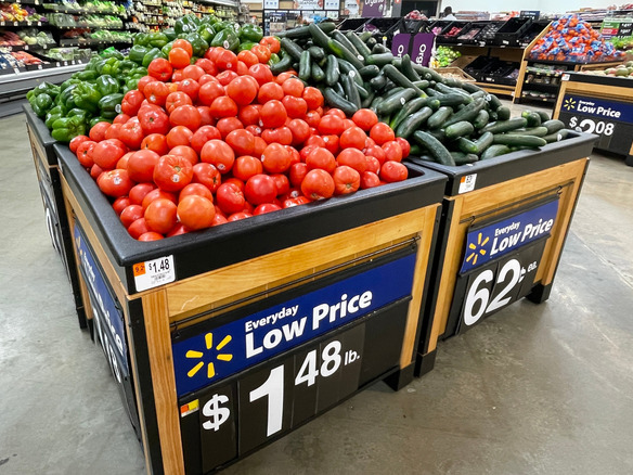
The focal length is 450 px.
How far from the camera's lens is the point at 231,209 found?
1.29 meters

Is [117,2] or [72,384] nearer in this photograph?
[72,384]

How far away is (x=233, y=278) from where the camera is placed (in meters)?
1.19

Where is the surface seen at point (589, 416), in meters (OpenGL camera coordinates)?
(1.11, -0.73, -1.93)

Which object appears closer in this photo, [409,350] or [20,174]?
[409,350]

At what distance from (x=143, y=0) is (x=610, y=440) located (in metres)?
13.7

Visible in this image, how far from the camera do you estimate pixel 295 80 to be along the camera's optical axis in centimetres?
167

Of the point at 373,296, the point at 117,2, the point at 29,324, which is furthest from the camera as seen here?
the point at 117,2

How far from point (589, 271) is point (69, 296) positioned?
3.28m

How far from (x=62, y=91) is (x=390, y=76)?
162cm

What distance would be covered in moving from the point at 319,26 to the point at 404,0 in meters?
19.5

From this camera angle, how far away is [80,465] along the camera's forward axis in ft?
5.14

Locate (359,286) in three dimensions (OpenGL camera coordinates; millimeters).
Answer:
(141, -166, -1530)

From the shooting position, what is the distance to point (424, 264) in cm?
174

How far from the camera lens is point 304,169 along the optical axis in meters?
1.43

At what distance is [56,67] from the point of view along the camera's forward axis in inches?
314

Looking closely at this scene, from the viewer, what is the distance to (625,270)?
3.12 meters

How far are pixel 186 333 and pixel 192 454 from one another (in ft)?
1.56

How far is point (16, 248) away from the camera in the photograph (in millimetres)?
3018

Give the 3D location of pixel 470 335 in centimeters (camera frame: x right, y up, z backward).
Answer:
(80, -51, -241)

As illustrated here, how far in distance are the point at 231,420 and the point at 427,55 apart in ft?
23.3

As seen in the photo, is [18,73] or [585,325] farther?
[18,73]

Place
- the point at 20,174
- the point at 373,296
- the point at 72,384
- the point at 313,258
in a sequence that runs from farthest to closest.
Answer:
the point at 20,174
the point at 72,384
the point at 373,296
the point at 313,258
